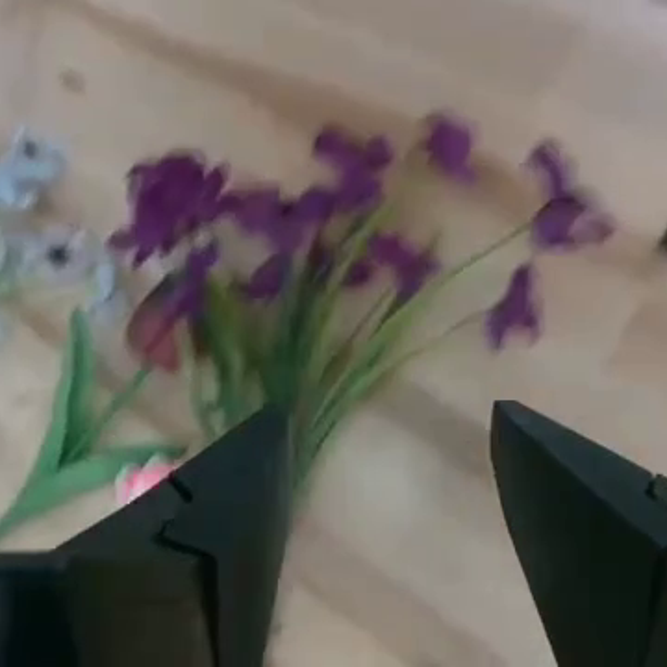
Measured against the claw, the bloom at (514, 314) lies right.
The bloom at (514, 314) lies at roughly 0.253 m from the camera.
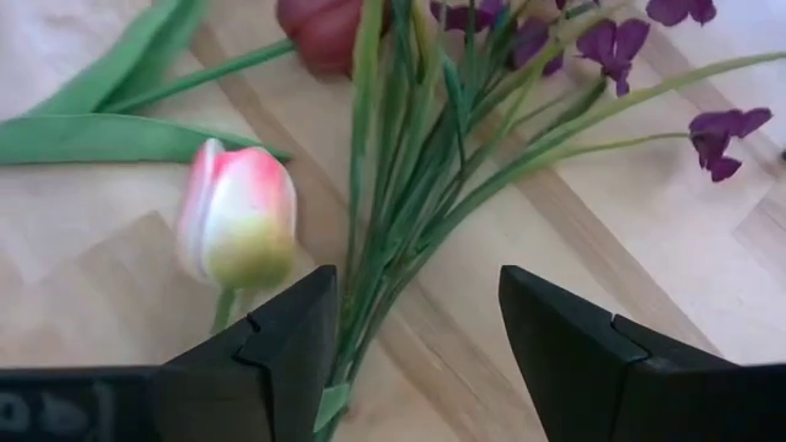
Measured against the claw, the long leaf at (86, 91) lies left.
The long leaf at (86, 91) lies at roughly 0.139 m from the camera.
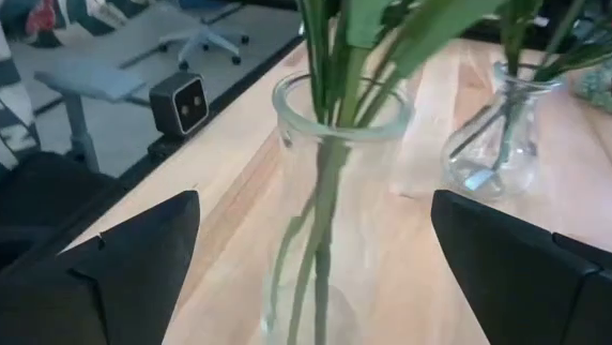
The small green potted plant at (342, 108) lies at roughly 0.112 m from the camera.
